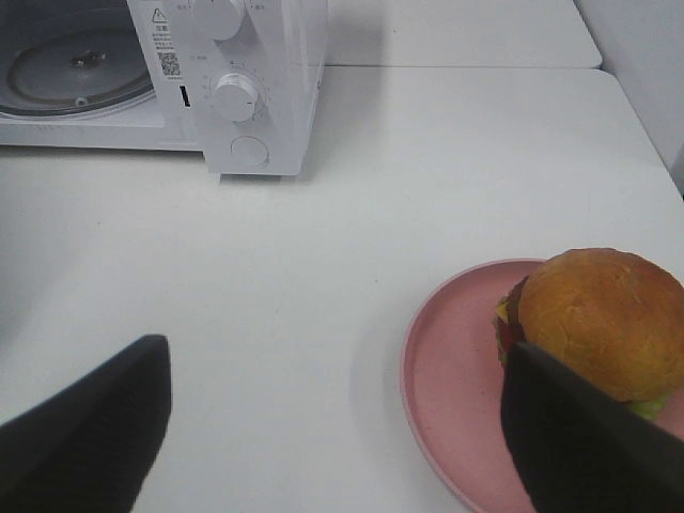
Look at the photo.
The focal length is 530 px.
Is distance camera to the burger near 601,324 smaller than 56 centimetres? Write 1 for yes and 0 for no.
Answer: 1
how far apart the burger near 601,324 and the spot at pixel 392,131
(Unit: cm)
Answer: Straight line: 34.4 centimetres.
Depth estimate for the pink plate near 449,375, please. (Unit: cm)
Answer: The pink plate near 449,375 sits about 37.1 centimetres away.
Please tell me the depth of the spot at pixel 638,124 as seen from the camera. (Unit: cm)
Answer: About 58.1 centimetres.
